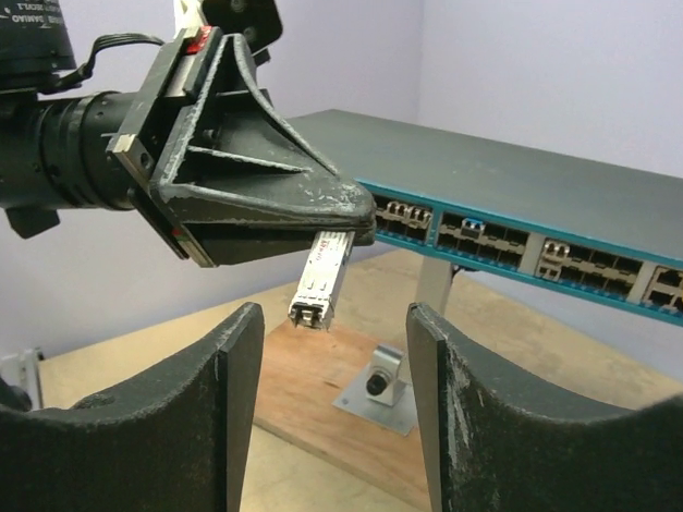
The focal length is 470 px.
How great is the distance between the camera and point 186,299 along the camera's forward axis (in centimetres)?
80.3

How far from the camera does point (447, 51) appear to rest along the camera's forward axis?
0.86m

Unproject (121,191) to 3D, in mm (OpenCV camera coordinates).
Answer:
(-104, -31, 224)

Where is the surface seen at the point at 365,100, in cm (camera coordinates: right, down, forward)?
(4.4, -28.5, 87.2)

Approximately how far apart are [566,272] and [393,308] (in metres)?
0.49

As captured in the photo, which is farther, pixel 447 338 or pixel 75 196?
pixel 75 196

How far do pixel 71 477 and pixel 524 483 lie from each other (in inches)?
2.40

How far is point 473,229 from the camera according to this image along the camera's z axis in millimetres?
312

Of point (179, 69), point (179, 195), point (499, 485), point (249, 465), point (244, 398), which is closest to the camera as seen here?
point (499, 485)

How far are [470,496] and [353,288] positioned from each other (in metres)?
0.77

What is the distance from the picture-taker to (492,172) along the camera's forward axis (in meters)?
0.42

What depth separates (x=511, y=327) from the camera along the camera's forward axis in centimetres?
73.6

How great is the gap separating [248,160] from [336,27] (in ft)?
2.25

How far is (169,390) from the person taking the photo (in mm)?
83

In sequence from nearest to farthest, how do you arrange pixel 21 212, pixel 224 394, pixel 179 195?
pixel 224 394 < pixel 179 195 < pixel 21 212

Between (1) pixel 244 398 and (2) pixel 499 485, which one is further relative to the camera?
(1) pixel 244 398

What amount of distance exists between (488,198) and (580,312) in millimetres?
487

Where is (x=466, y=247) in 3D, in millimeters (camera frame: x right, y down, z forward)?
(87, -6, 329)

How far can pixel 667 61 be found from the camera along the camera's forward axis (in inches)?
22.83

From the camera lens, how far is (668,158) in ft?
1.97

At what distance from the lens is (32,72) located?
0.22 m

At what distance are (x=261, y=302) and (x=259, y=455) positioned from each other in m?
0.34

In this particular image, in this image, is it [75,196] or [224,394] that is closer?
[224,394]
